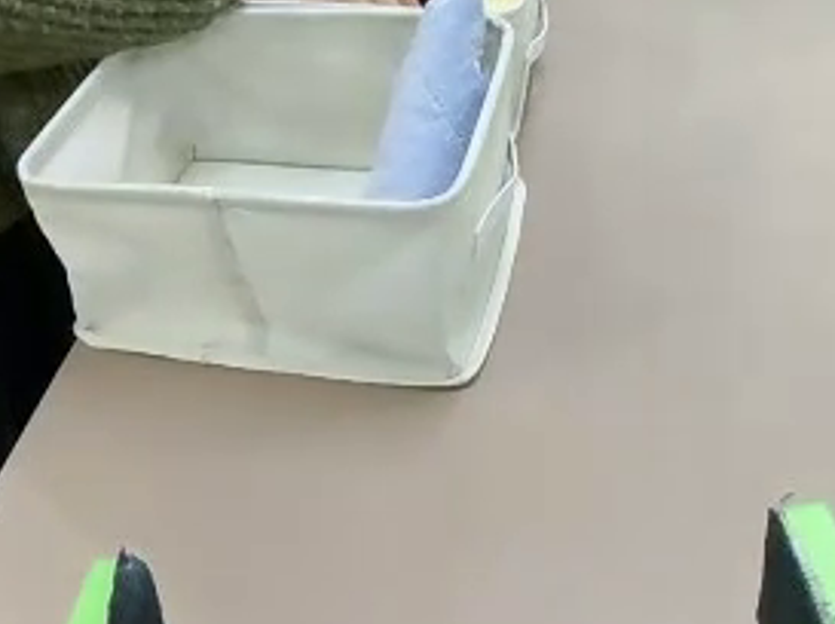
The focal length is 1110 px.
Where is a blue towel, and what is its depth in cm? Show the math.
Pixel: (441, 84)
Endpoints: (401, 72), (484, 94)
Size in pixels = √((484 − 401)² + (94 − 72)²) = 86 px
Real size ≈ 5.3 cm
Depth = focal length × real size ÷ size in pixels = 1110 × 5.3 ÷ 86 = 68.4 cm
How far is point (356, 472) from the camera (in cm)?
63.0
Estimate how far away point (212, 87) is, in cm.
83.5
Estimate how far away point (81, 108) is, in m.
0.741
